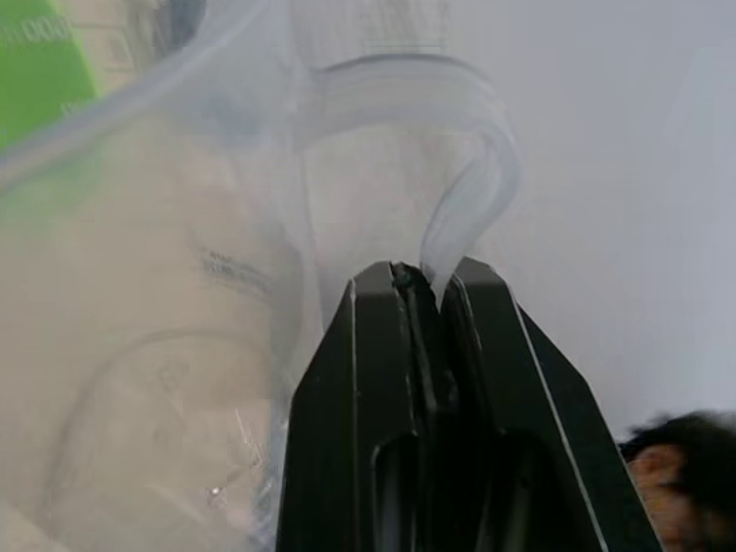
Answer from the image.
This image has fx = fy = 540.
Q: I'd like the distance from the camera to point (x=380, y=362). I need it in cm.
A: about 6.1 cm
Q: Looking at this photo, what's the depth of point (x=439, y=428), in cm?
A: about 6.0 cm
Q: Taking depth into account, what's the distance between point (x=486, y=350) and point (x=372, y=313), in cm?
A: about 1.5 cm
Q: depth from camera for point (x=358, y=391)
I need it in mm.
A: about 59 mm
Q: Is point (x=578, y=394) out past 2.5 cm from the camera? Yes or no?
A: yes
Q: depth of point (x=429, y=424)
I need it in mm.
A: about 60 mm
